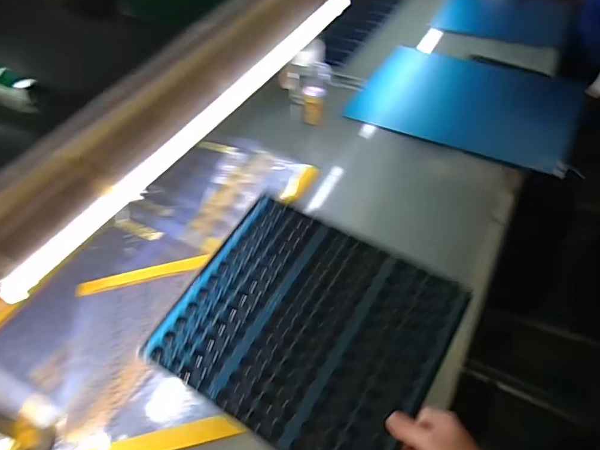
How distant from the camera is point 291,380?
52.7 cm

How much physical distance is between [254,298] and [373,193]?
62.9 cm

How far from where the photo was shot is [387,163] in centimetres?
116.4

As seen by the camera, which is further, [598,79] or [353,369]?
[598,79]

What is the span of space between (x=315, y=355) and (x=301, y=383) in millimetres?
40

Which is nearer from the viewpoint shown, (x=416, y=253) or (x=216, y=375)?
(x=216, y=375)

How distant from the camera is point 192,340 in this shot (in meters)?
0.562

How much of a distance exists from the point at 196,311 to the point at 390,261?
28.9cm

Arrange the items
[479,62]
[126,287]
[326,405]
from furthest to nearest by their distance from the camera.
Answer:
[479,62]
[126,287]
[326,405]

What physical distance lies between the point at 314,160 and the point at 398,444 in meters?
0.878

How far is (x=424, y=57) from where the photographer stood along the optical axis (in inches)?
51.38

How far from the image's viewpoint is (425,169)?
108.5 cm

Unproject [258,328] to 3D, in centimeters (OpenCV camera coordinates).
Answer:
(-5.7, 14.4, 56.5)

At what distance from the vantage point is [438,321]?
55.0 centimetres

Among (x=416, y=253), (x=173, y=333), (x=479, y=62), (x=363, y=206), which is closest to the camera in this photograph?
(x=173, y=333)

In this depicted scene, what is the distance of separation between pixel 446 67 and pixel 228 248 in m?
1.003

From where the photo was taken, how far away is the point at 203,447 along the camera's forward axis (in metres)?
0.602

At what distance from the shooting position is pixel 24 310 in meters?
0.740

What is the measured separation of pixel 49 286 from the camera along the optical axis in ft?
2.537

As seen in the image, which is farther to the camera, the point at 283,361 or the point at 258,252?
the point at 258,252

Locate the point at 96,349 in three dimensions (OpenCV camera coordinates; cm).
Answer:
(-34.8, 21.4, 70.1)

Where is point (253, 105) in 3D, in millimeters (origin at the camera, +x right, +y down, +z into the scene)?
(-122, -317, 1121)
